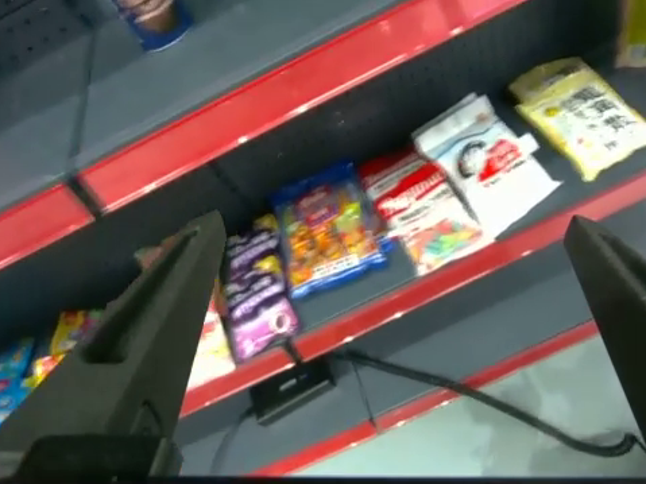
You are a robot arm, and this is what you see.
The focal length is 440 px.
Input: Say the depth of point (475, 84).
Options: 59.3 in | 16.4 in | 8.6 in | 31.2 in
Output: 31.2 in
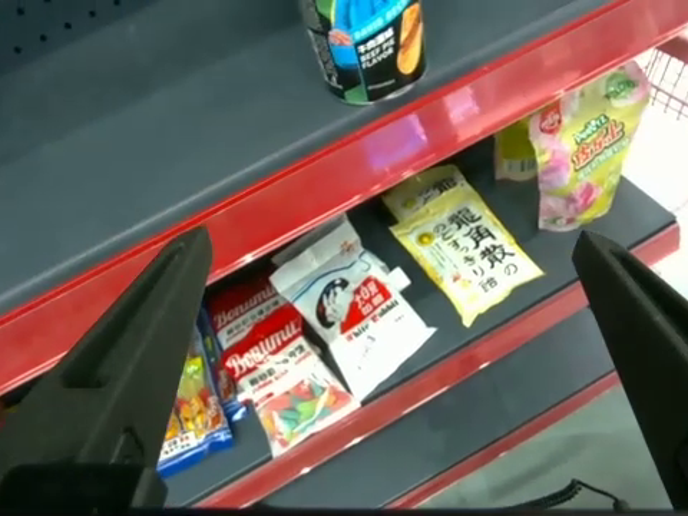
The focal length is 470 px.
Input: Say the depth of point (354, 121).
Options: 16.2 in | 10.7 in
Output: 10.7 in
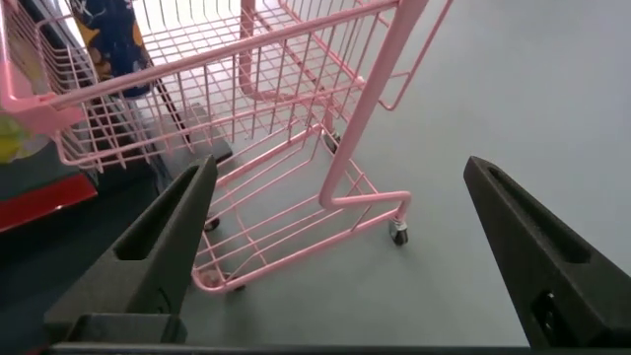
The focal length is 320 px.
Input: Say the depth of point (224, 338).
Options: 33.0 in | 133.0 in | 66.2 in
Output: 33.0 in
